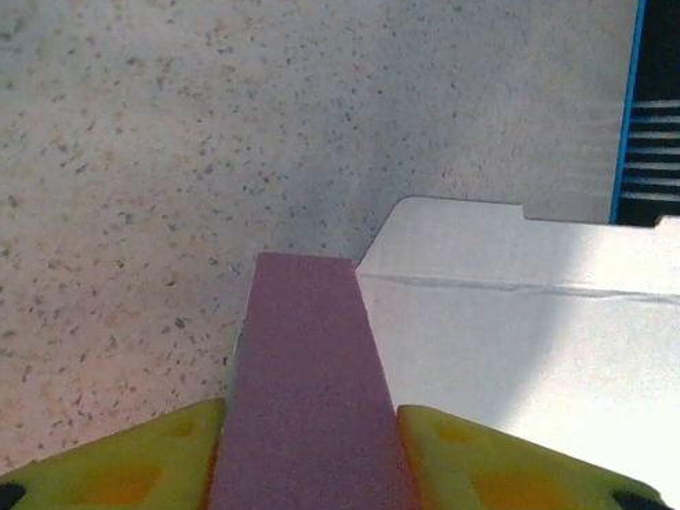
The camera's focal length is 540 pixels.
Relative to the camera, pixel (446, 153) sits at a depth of 32.9 cm.
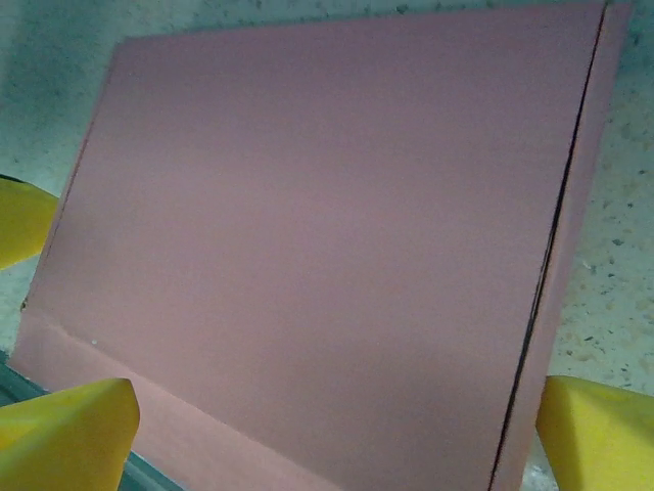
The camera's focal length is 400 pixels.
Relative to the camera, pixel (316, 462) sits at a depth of 10.4 cm.
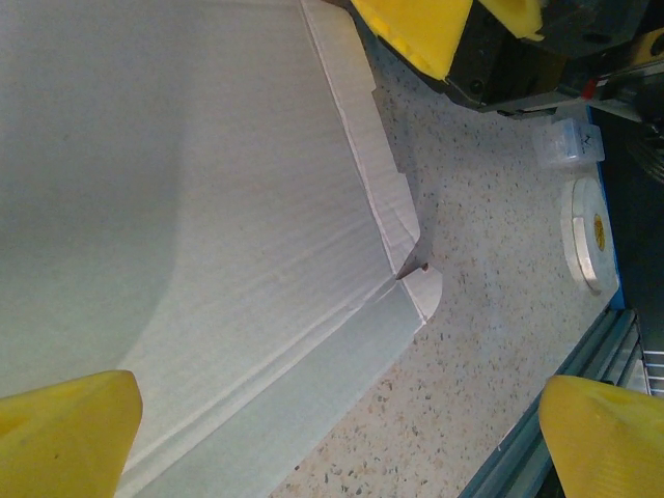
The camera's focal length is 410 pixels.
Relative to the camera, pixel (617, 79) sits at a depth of 12.4 cm.
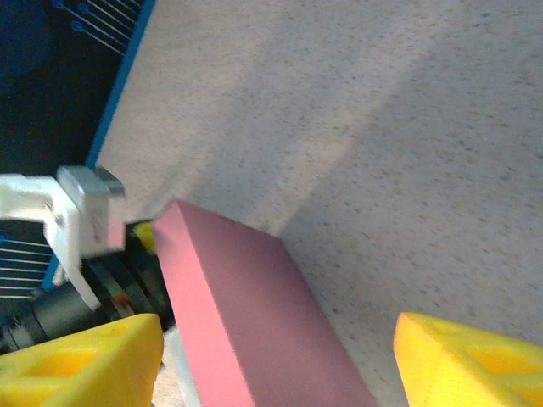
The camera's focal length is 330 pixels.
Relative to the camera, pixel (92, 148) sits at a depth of 67.8 cm.
